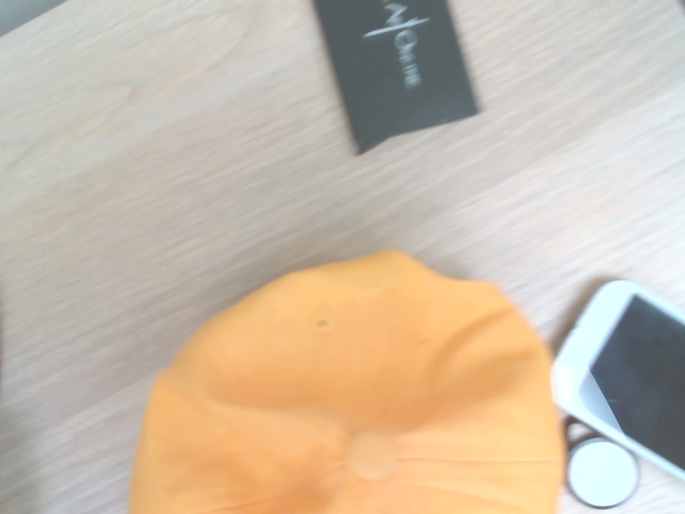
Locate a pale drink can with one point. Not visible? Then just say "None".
None

How far is the phone from where the picture was taken? Not visible? Then just say "None".
The camera is 11.7 inches from the phone.

From the viewpoint of this shot, is the spot at (26, 176) under 6.6 inches away? True or false?
False.

Camera-to-card range? Not visible? Then just say "None".
The depth is 11.7 inches.

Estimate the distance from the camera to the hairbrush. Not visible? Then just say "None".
None

